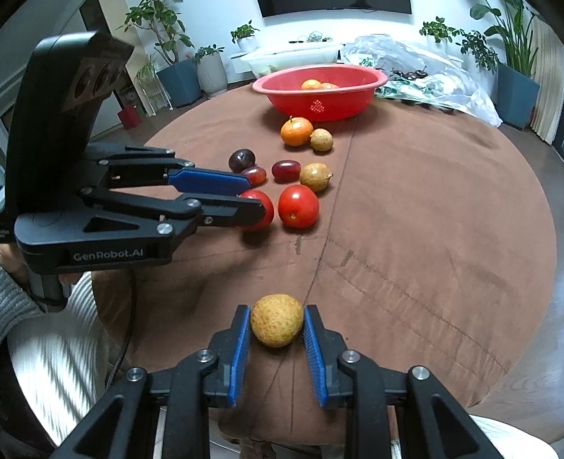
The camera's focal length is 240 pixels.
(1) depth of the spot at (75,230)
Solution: about 71 millimeters
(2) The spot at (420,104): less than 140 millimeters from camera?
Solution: no
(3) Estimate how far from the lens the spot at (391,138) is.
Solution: about 253 millimeters
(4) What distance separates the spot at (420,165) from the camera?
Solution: about 212 millimeters
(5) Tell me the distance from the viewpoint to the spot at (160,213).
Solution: about 105 millimeters
